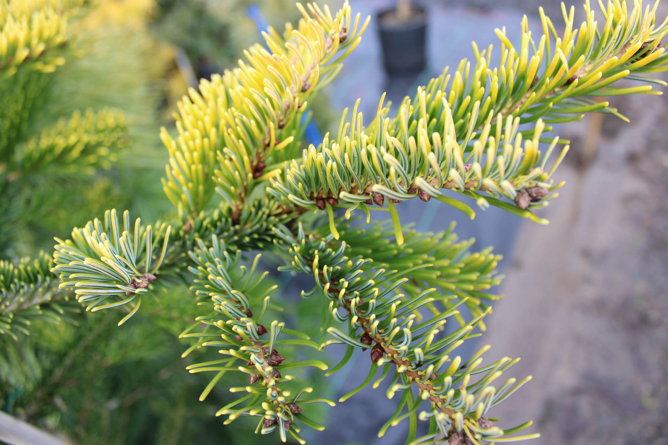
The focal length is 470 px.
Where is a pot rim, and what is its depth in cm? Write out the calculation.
Location: (402, 26)
Edges: (377, 22), (426, 18)
Span in the image = sqrt((426 - 377)**2 + (22 - 18)**2) = 49 px
Actual span ~ 19.5 cm
Distance = focal length * actual span / span in the image = 470 * 19.5 / 49 = 187.0 cm
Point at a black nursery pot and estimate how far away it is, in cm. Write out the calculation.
Location: (403, 42)
Edges: (392, 8), (405, 74)
Span in the image = sqrt((405 - 392)**2 + (74 - 8)**2) = 67 px
Actual span ~ 26.9 cm
Distance = focal length * actual span / span in the image = 470 * 26.9 / 67 = 188.7 cm
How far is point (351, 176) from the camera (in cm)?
38.6
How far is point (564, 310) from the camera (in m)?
1.528
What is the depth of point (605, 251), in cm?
164.9
